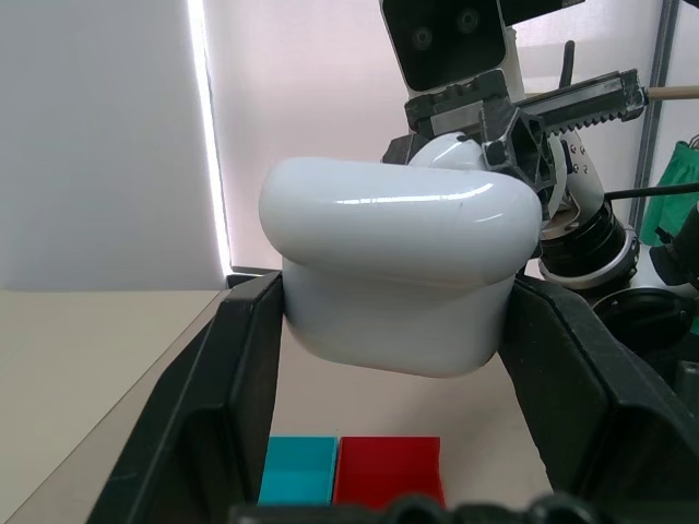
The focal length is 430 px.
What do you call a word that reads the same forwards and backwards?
A palindrome
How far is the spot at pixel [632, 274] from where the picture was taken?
11.3 in
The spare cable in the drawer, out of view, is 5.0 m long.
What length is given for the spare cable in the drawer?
5.0 m
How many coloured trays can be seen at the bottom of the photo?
There are two coloured trays.
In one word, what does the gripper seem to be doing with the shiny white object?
Holding
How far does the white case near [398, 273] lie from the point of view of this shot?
3.1 in
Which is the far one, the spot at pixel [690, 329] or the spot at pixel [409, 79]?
the spot at pixel [690, 329]
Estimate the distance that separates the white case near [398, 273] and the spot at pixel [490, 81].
3.9 in
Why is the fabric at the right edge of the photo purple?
The fabric at the right edge is actually green, not purple.
